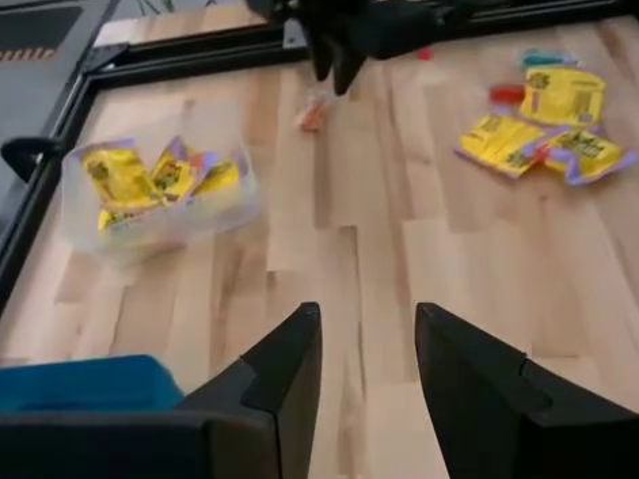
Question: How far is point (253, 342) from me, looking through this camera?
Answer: 0.38 metres.

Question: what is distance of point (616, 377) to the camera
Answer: The camera is 0.32 metres from point (616, 377).

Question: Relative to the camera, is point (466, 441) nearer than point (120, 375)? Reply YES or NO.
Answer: YES

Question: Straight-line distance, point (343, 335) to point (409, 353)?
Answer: Roughly 0.06 metres in a straight line.

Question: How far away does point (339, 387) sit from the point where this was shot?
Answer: Point (339, 387) sits about 0.35 metres away.

